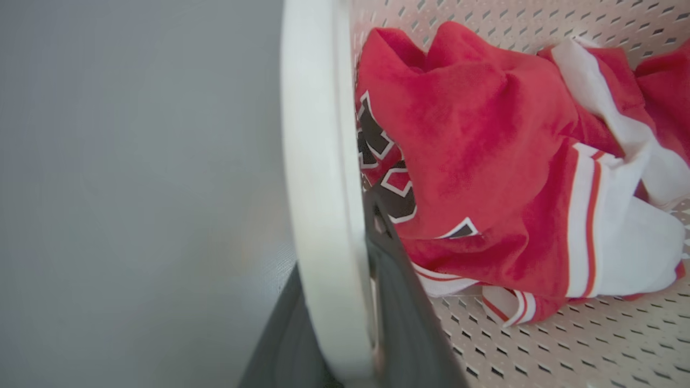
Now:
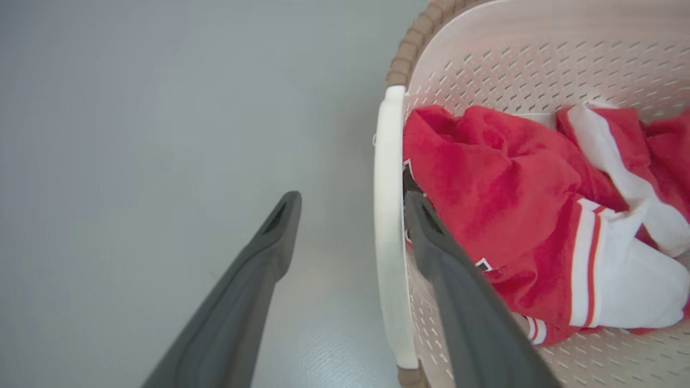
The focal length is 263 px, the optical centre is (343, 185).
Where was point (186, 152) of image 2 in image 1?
out of view
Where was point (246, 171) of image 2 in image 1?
out of view
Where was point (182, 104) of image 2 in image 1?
out of view
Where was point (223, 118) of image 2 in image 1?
out of view
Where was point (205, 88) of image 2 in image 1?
out of view
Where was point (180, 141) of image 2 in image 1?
out of view
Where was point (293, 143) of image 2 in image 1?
out of view
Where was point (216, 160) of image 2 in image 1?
out of view
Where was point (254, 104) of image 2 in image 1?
out of view
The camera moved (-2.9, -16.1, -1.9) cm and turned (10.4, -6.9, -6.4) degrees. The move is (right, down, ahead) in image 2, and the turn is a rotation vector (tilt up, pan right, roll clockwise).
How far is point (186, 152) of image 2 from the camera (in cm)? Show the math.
In image 1: out of view, so can't triangulate
Depth ~ 23.5 cm
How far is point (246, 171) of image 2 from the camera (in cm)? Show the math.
In image 1: out of view, so can't triangulate
Depth ~ 23.7 cm
